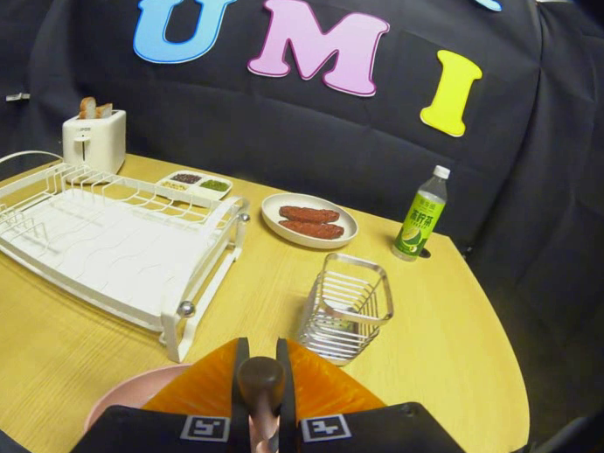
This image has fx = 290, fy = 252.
Query: Find the distance between the white dish rack at (106, 245) and the green bottle at (421, 214). Use centimeters.
Result: 53.7 cm.
Query: Checking: how far is the white toaster at (94, 137) from my camera right now in centimeters?
Result: 43.8 cm.
Query: Can you tell how far the green bottle at (421, 214) is from the camera in centimeters?
Result: 50.9 cm.
Query: depth from camera for the spot at (133, 311)
Use centimeters.
Result: 21.4 cm.
Query: If I'm looking through this camera, how far away is the white dish rack at (106, 245) in centimeters?
Result: 34.3 cm.
Query: Which lies at a shorter distance from the camera: the spot at (427, 289) or the spot at (369, 84)?
Result: The spot at (427, 289).
Query: How far away from the viewer does the spot at (350, 118) sit in centimeters?
Result: 70.9 cm.
